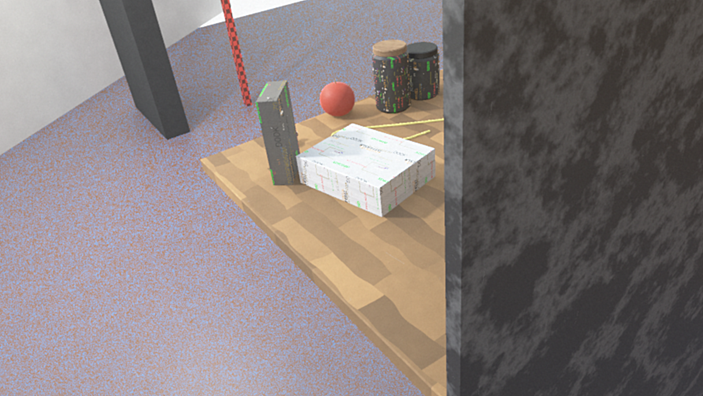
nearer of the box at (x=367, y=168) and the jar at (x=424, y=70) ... box
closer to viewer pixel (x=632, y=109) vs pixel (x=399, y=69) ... pixel (x=632, y=109)
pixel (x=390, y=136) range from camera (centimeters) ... 102.7
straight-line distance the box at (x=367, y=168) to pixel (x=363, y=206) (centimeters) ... 6.6
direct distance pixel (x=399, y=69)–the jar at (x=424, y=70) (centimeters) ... 8.6
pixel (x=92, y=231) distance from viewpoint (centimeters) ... 251.9
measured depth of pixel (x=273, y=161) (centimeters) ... 100.6
